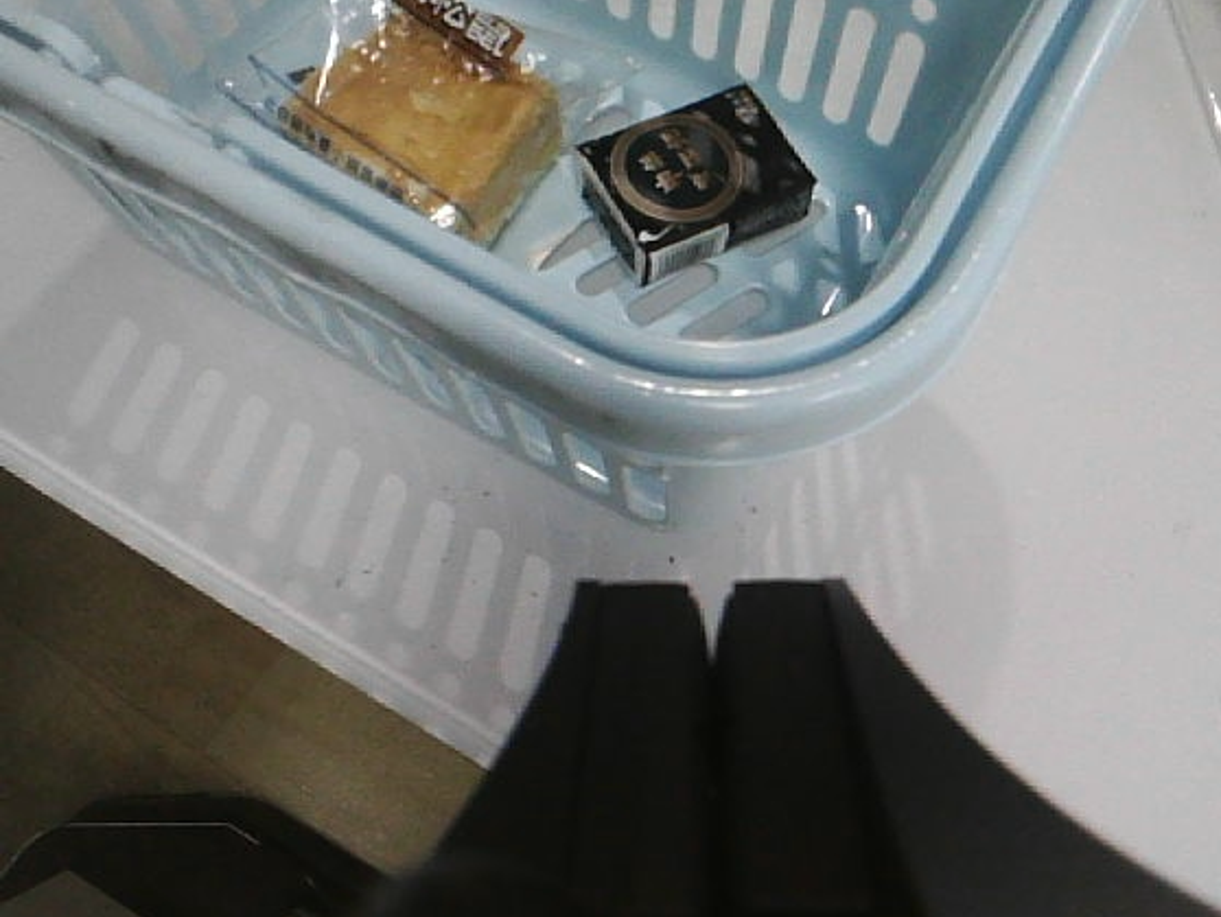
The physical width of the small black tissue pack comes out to eight centimetres.
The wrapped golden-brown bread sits thirty-seven centimetres from the camera.
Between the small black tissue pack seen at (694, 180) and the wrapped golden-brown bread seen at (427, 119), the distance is ten centimetres.
